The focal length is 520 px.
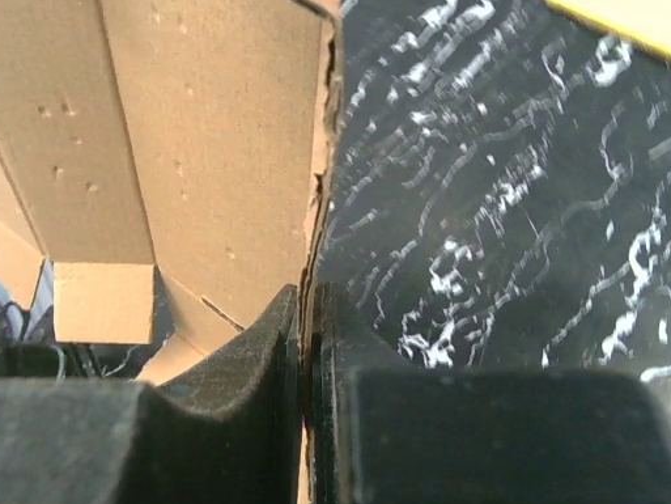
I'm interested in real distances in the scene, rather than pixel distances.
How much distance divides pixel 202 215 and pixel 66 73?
0.216 ft

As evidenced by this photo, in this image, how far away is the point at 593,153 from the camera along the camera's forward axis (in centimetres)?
34.8

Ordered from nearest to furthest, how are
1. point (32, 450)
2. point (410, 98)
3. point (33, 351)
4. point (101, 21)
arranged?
point (32, 450)
point (101, 21)
point (410, 98)
point (33, 351)

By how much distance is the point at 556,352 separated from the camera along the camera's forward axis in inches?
12.71

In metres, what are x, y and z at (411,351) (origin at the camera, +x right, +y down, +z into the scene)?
(0.055, 0.072, 0.377)

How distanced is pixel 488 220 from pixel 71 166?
0.912 feet

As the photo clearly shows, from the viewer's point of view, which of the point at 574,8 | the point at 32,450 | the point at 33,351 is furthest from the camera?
the point at 33,351

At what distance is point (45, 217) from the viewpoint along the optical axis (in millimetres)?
221

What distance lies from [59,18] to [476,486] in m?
0.178

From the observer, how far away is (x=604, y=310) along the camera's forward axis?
1.031 feet

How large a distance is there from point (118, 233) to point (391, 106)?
30.5cm

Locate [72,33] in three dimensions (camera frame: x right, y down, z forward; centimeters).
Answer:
(-8.4, -6.9, 16.0)

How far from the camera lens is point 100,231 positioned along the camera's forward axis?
0.730ft

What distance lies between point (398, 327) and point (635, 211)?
0.584 ft

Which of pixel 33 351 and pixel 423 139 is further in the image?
pixel 33 351

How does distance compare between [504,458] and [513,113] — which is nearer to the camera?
[504,458]

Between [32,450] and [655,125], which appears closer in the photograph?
[32,450]

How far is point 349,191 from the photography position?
457 millimetres

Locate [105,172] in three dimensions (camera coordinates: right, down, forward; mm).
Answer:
(-90, -31, 200)

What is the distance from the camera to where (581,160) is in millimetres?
351

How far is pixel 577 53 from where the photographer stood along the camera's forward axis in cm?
37.8

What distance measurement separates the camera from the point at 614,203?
33.1cm

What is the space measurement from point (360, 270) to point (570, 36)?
9.64 inches
